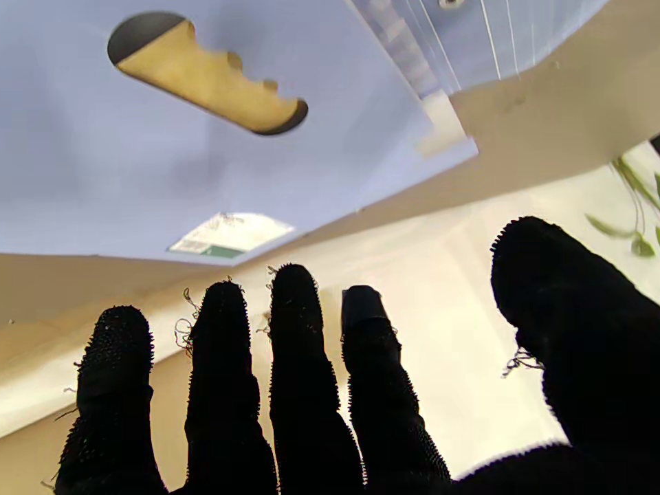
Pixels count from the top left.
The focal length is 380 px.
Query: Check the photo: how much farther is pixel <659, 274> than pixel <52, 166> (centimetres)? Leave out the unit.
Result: 52.4
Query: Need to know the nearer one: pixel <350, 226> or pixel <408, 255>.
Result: pixel <350, 226>
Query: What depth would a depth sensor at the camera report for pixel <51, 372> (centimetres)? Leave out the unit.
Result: 40.4
